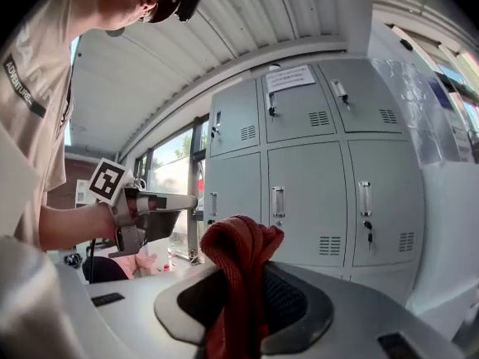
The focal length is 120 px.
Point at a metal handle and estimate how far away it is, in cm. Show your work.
Position in the image: (279, 192)
Edge pixels: (278, 186), (278, 217)
Apparent size = 217 - 186 = 31 px
Physical size ≈ 10.9 cm
Depth = focal length · physical size / apparent size = 120 · 10.9 / 31 = 42.2 cm
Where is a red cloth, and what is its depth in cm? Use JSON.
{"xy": [238, 245], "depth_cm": 9.1}
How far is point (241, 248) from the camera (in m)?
0.090
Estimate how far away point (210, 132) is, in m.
0.608
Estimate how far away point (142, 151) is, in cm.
264.7
